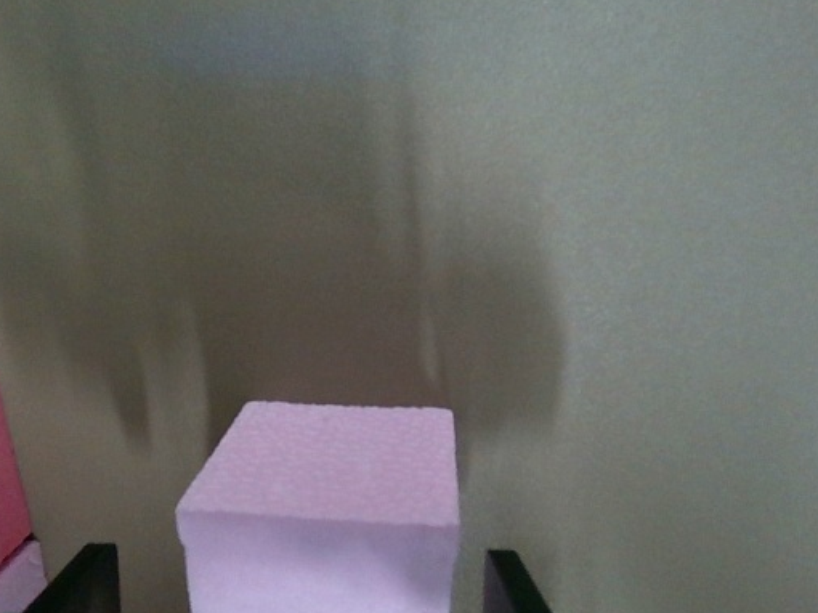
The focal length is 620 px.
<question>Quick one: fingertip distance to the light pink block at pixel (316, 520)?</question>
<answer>approximately 5.1 cm</answer>
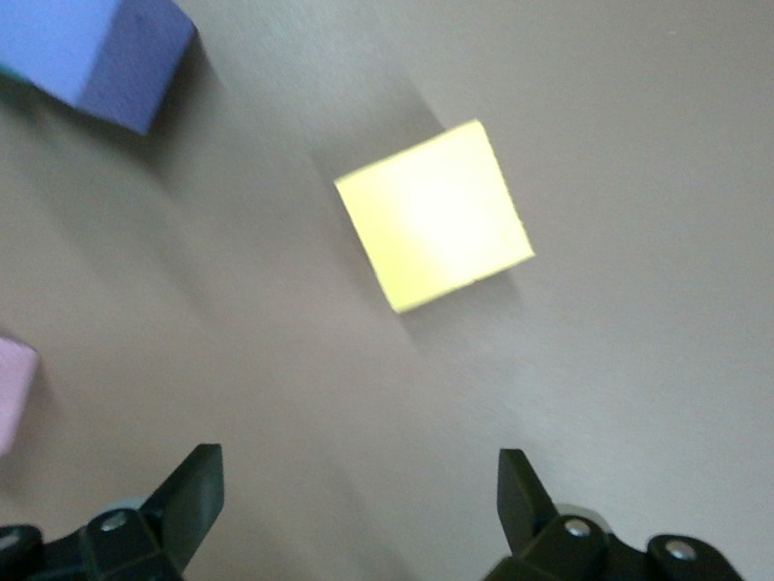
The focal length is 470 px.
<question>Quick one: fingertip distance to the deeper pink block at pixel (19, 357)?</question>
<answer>approximately 20.6 cm</answer>
